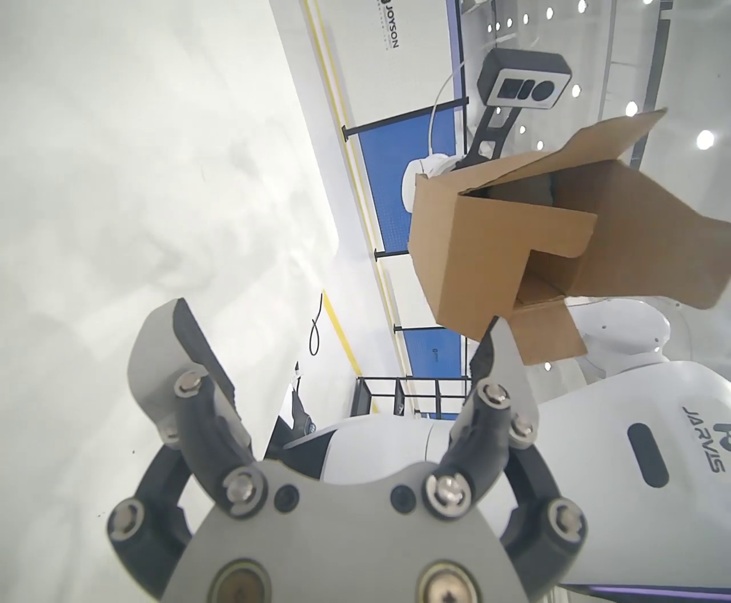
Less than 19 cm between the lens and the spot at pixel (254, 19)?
Nope.
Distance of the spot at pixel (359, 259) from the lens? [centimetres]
I'd say 300.3 cm.
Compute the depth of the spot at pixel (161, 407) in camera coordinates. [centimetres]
Around 7.8 cm.
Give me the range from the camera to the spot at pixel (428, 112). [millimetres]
The spot at pixel (428, 112) sits about 2458 mm away.
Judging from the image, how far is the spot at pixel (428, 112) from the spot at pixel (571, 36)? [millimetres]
roughly 3162 mm
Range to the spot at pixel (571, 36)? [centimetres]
I'd estimate 333.0 cm.
